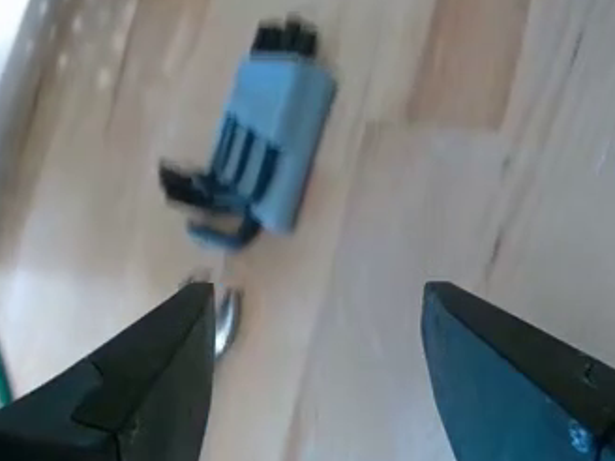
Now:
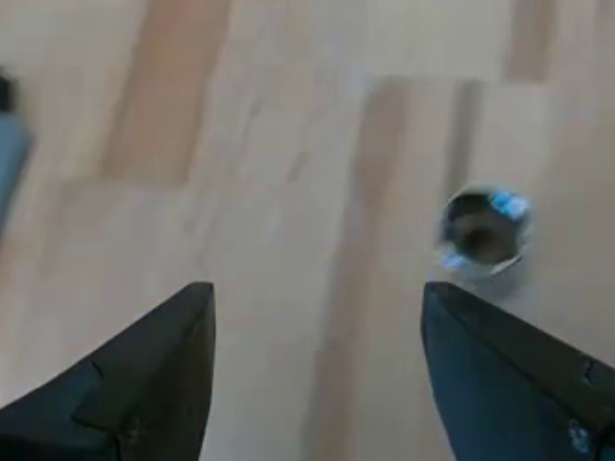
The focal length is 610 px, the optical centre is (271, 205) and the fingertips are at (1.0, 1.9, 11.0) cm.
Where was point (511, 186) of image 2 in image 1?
out of view
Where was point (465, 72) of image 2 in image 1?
out of view
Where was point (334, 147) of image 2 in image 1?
out of view
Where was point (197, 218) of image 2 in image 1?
[515, 156]
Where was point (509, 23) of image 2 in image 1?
out of view
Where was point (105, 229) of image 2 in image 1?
[416, 167]
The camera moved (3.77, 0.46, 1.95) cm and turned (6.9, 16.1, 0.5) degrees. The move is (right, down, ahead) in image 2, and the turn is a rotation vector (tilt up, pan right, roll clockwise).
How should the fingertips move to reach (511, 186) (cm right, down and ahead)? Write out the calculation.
Match in image 1: out of view, so can't triangulate
Depth by eye ≈ 13.6 cm
Right of the camera = (x − centre x) × depth / focal length = (511 − 271) × 13.6 / 610 = 5.4 cm
Down from the camera = (y − centre y) × depth / focal length = (186 − 205) × 13.6 / 610 = -0.4 cm
Offset = (right, down, depth) − fingertips = (5.4, -0.4, 13.6) − (1.0, 1.9, 11.0) = (4.4, -2.3, 2.6) cm
Between the fingers? no
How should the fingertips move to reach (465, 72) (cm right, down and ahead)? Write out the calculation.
Match in image 1: out of view, so can't triangulate
Depth by eye ≈ 14.7 cm
Right of the camera = (x − centre x) × depth / focal length = (465 − 271) × 14.7 / 610 = 4.7 cm
Down from the camera = (y − centre y) × depth / focal length = (72 − 205) × 14.7 / 610 = -3.2 cm
Offset = (right, down, depth) − fingertips = (4.7, -3.2, 14.7) − (1.0, 1.9, 11.0) = (3.7, -5.1, 3.7) cm
Between the fingers? no
